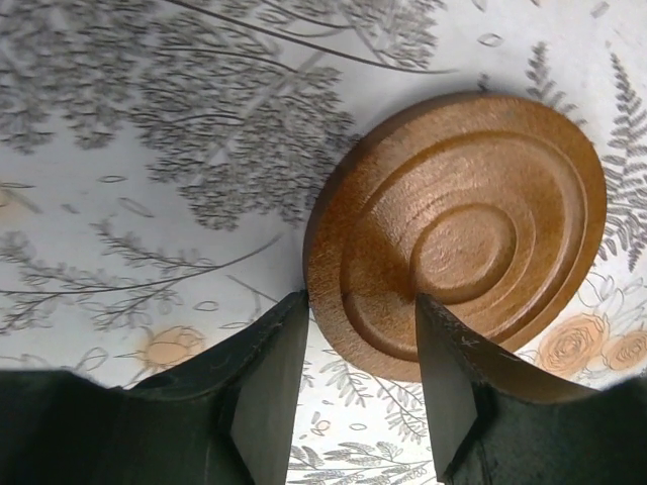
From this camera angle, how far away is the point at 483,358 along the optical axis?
0.278 feet

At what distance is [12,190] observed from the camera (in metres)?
0.119

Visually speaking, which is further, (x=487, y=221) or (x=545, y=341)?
(x=545, y=341)

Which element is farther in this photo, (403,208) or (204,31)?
(403,208)

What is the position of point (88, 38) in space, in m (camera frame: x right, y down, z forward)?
(-0.054, -0.047, 0.106)

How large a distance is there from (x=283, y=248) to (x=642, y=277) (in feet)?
0.533

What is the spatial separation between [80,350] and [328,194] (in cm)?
9.3

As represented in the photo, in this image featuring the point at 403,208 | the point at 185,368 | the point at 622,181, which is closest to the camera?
the point at 185,368

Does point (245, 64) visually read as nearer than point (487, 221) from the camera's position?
Yes

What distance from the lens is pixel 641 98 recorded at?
14.0 centimetres

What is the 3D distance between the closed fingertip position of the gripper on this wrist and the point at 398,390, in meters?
0.060

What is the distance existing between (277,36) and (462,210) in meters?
0.074

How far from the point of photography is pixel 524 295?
156 mm

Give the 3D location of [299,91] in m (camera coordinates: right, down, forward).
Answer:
(-0.006, -0.041, 0.120)

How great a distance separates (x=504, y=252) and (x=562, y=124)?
0.045 metres

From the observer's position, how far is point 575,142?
0.132 m

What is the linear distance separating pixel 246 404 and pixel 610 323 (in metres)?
0.193

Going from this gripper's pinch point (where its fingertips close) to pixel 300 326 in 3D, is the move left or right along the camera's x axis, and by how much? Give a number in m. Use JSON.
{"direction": "left", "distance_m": 0.019}

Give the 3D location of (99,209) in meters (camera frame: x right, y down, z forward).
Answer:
(-0.061, -0.009, 0.125)

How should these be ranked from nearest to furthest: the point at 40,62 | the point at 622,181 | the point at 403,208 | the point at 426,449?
the point at 40,62
the point at 403,208
the point at 622,181
the point at 426,449

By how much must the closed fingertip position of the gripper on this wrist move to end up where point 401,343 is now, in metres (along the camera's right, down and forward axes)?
(0.016, 0.016, 0.007)

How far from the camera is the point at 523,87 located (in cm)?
13.0

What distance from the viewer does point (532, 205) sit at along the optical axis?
13.9 cm

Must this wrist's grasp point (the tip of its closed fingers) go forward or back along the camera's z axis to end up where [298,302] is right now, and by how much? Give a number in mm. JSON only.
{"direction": "back", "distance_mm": 18}

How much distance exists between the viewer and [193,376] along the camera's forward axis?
7.8 centimetres

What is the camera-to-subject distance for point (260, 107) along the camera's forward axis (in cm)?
12.0

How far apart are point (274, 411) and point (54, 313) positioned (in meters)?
0.085
